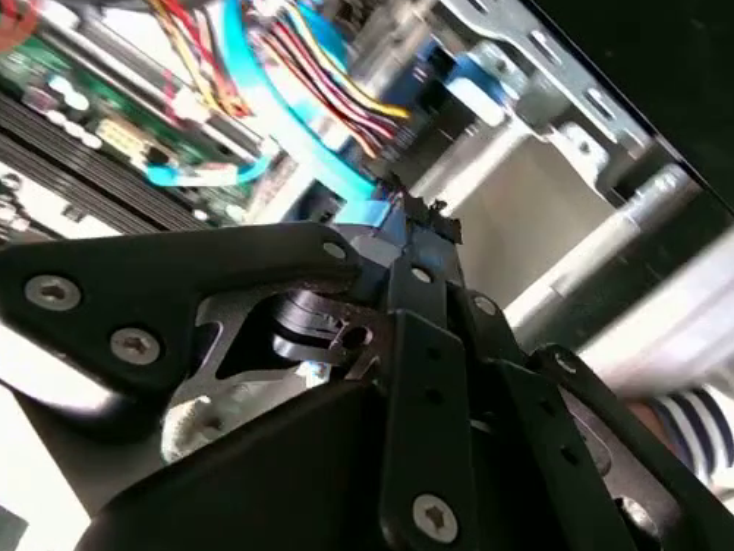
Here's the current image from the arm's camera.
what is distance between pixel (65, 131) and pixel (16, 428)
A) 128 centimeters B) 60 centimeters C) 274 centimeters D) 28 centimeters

D

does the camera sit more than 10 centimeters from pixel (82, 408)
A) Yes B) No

B

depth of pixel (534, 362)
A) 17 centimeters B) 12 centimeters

B

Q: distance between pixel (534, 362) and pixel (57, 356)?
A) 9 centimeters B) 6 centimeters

A

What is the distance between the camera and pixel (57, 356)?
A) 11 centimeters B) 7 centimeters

B

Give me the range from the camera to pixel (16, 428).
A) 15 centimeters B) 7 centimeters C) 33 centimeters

B

